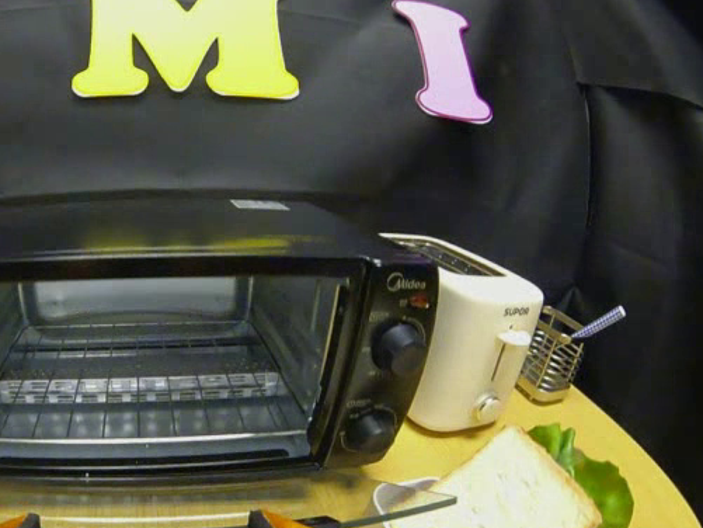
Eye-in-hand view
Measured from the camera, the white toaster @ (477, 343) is 360 mm away.
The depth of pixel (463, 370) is 365 mm.
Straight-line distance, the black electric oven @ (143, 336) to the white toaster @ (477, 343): 309 mm.
